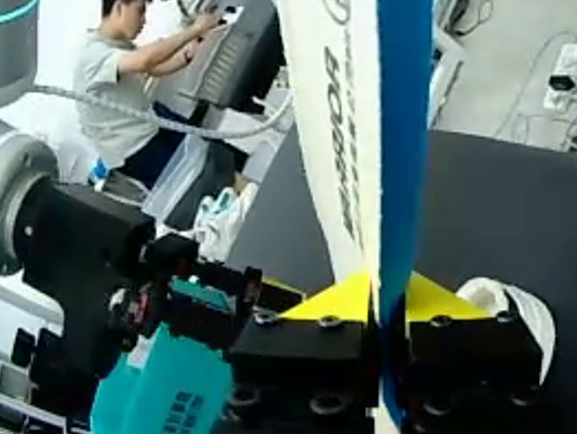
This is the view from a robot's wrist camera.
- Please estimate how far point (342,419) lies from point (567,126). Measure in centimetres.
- About 132.4 cm.
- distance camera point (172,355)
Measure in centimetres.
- About 56.3 cm.
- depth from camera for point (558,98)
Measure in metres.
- About 1.163 m.
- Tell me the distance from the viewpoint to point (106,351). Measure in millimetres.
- About 274 mm.
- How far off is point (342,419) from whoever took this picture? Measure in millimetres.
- About 75 mm.
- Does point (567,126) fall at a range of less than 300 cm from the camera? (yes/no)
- Yes.
